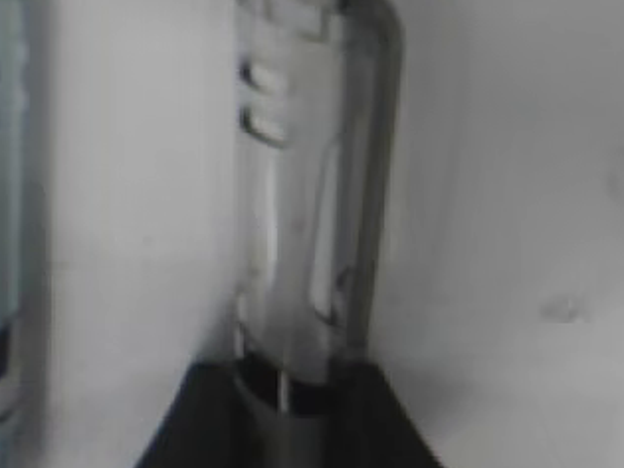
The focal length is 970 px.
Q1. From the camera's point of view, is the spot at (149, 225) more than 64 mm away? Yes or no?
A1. Yes

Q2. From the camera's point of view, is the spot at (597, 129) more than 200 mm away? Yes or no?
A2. No

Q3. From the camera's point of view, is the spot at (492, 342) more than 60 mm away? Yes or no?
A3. Yes

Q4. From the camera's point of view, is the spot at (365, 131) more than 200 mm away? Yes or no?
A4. No

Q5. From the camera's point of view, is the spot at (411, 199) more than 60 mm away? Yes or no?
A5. Yes

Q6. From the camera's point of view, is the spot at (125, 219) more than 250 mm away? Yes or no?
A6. No

